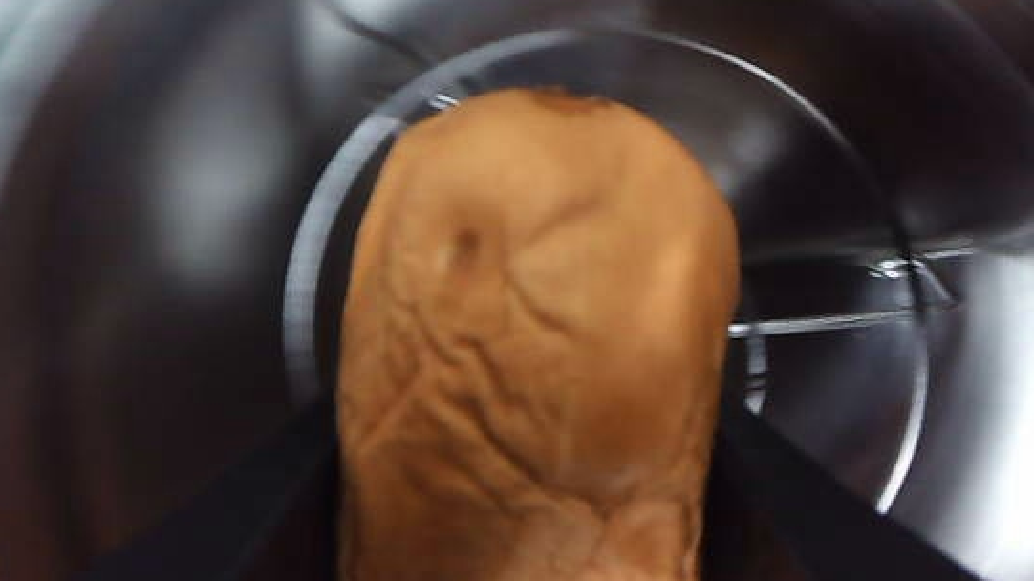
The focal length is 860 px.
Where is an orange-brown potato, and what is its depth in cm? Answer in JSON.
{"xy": [534, 371], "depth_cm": 8.9}
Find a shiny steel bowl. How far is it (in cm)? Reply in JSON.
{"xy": [958, 304], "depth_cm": 15.5}
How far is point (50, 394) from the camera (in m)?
0.119
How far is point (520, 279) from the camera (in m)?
0.091
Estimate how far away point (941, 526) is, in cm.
14.9
